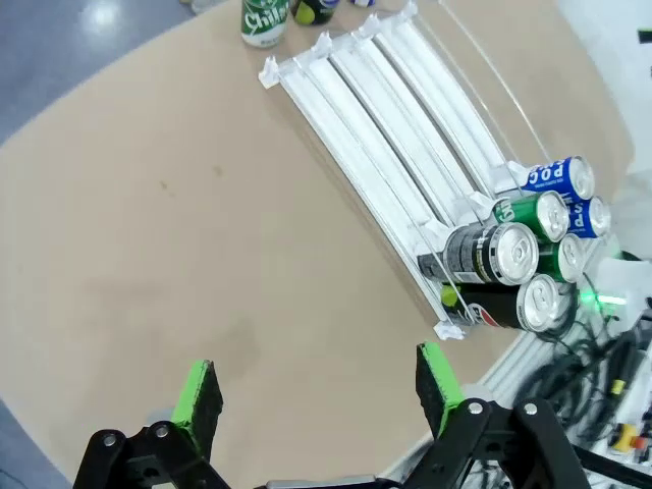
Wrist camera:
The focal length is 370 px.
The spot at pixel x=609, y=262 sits 72.8cm from the camera.
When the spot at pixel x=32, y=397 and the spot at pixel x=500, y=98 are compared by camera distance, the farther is the spot at pixel x=500, y=98.
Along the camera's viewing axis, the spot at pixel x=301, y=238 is 38.6cm out.
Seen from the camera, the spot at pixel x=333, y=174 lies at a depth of 39.9cm.
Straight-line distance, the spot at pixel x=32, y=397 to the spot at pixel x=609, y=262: 112.9cm.
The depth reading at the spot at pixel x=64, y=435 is 29.5cm.
